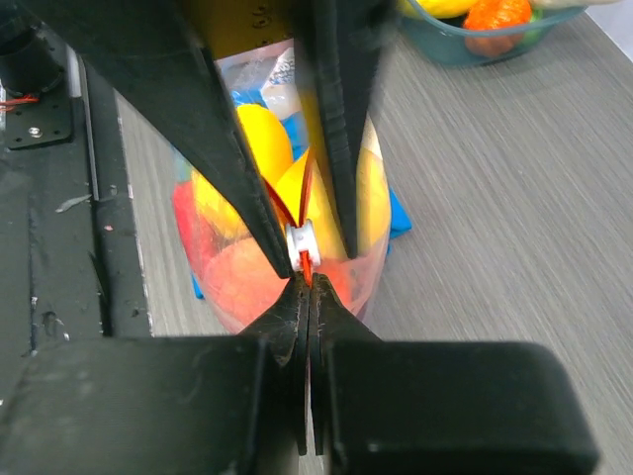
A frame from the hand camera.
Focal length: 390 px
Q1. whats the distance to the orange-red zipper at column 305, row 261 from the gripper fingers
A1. about 1.7 cm

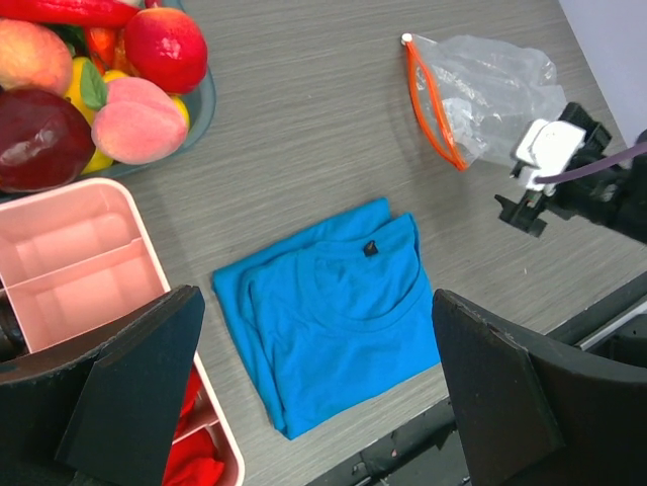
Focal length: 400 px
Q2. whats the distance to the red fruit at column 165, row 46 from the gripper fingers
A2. about 30.6 cm

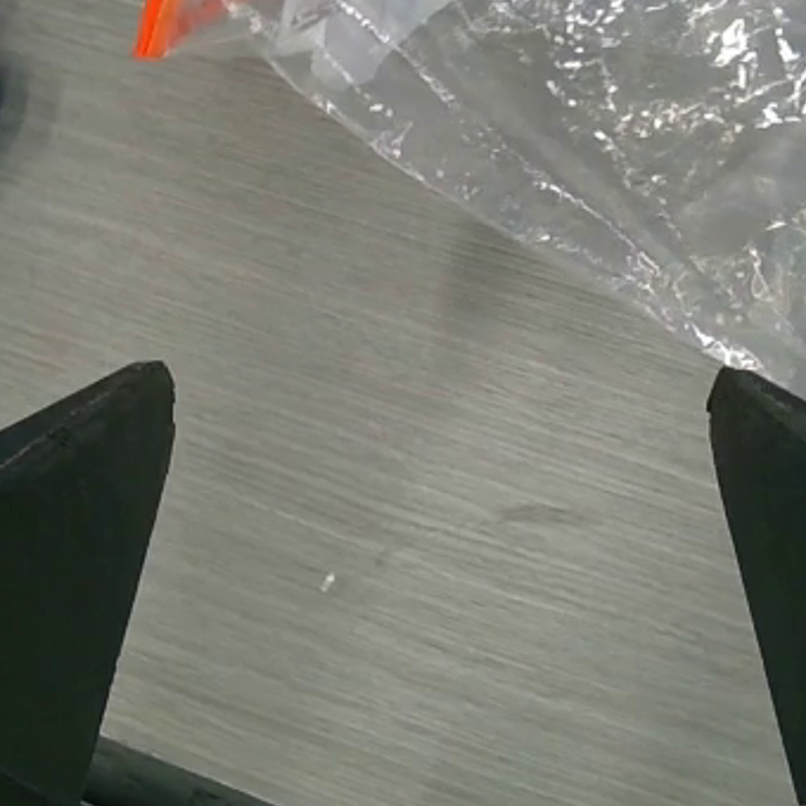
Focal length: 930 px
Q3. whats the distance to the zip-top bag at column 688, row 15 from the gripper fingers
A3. about 21.0 cm

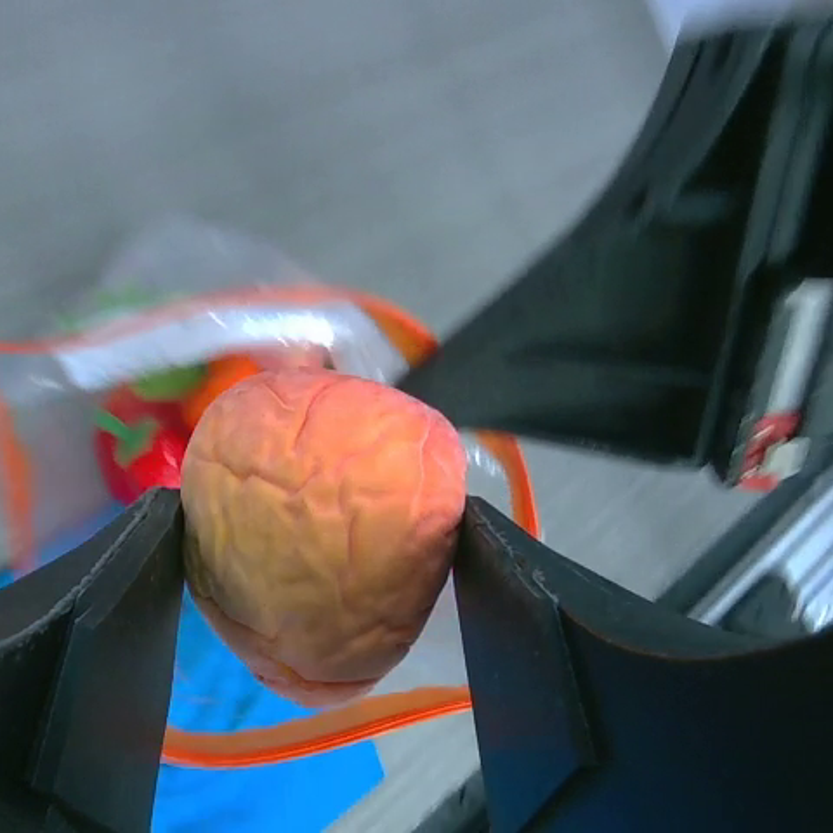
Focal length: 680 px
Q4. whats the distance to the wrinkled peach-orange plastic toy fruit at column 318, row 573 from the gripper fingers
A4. about 3.2 cm

